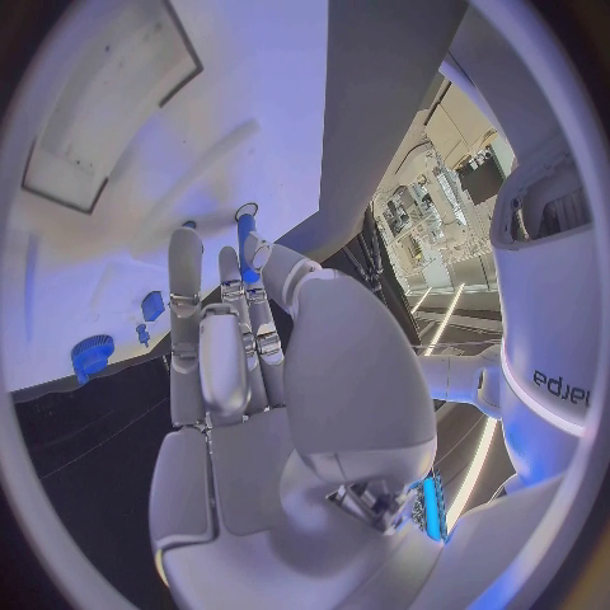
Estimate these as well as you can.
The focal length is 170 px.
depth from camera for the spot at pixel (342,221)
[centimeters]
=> 36.4 centimeters
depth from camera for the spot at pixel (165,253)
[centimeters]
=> 11.2 centimeters
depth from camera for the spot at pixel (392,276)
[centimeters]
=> 139.2 centimeters
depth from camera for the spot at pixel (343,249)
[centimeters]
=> 65.9 centimeters
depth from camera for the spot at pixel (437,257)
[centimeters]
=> 289.9 centimeters
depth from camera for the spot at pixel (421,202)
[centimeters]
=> 262.8 centimeters
